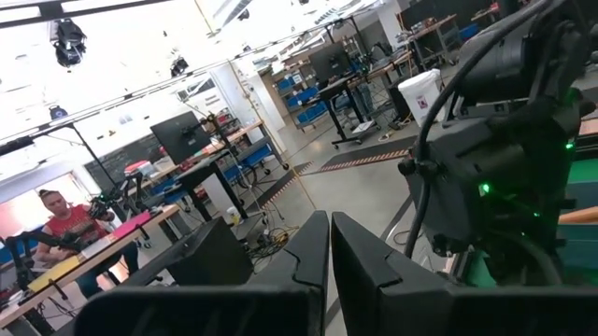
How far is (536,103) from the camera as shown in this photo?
0.649ft

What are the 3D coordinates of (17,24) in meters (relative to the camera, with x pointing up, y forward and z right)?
(0.923, 1.898, -1.796)

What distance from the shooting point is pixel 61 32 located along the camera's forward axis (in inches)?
131.41

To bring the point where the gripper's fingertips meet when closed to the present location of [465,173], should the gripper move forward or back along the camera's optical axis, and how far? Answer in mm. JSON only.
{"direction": "forward", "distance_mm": 88}

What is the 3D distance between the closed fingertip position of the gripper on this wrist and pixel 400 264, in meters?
0.044

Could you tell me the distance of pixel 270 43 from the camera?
17.707 feet

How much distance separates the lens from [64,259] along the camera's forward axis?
2416 mm

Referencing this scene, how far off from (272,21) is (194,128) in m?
3.138

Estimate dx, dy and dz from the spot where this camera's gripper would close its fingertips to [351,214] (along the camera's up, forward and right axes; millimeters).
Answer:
(-369, 2591, 437)

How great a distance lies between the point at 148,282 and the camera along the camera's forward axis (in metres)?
2.046

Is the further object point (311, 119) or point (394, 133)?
point (311, 119)

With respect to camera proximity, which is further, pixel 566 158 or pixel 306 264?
pixel 566 158

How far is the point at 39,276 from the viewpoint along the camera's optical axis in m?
2.271

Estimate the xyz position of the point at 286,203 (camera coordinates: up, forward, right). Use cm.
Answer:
(-39.9, 374.6, -18.8)

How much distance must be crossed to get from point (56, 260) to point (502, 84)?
3.113m

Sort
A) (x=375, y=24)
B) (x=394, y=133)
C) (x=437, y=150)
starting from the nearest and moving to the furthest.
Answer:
(x=437, y=150)
(x=394, y=133)
(x=375, y=24)

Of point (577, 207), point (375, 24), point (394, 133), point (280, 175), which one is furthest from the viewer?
point (375, 24)

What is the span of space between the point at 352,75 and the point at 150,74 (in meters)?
3.342

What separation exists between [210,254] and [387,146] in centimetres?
253.1

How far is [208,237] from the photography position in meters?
2.272

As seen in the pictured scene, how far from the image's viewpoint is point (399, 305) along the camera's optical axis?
50 millimetres

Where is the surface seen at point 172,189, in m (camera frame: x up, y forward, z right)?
(-0.197, 3.079, -1.319)

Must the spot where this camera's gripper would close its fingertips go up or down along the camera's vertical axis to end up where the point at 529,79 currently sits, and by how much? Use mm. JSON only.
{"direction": "up", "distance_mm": 82}

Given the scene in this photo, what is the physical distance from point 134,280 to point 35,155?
3.538 metres

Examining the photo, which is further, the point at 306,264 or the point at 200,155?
the point at 200,155

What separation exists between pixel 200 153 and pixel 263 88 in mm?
2594

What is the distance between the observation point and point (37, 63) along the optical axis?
3.638 m
